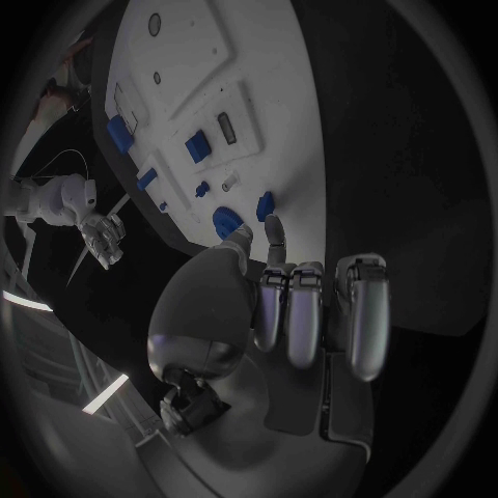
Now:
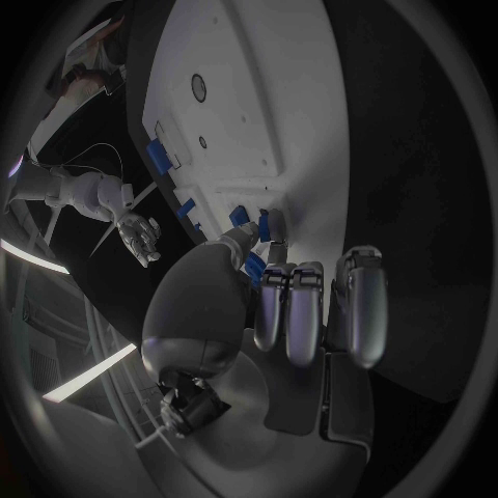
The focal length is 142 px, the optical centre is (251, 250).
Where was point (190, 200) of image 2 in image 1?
[151, 171]
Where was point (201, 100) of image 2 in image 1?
[156, 33]
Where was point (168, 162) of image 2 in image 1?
[127, 133]
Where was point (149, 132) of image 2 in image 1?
[111, 115]
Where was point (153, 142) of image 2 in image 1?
[112, 120]
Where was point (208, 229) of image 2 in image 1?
[173, 204]
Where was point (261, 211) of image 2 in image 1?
[219, 119]
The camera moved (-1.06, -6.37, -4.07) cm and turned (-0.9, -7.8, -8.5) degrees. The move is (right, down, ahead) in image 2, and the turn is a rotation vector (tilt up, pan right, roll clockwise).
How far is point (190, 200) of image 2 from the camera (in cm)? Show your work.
In image 1: (151, 171)
Lens distortion: too large to triangulate
Depth by eye: about 26.6 cm
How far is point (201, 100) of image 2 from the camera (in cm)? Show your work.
In image 1: (156, 33)
Lens distortion: too large to triangulate
Depth by eye: about 9.7 cm
